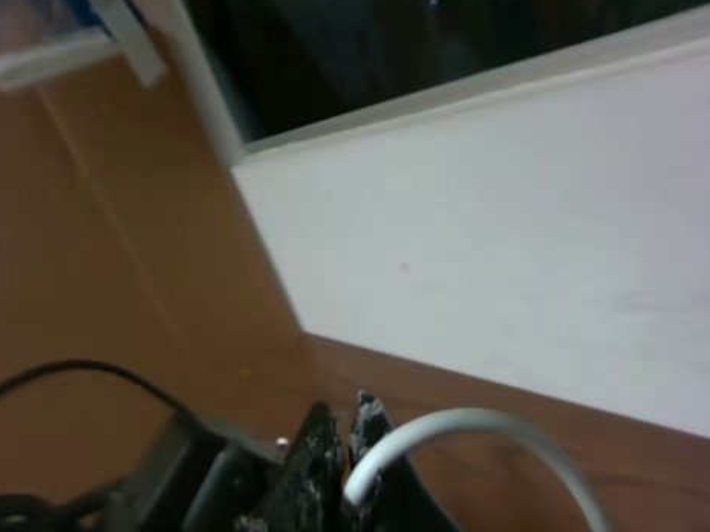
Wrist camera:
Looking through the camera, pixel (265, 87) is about 79.3 cm away.
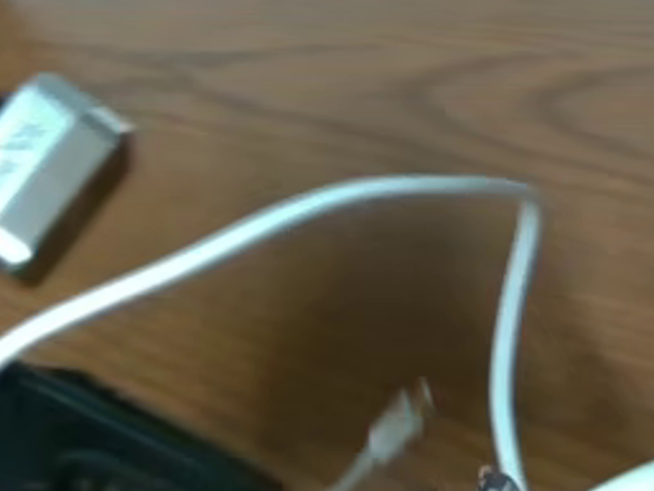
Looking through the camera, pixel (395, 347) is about 37.7 cm away.
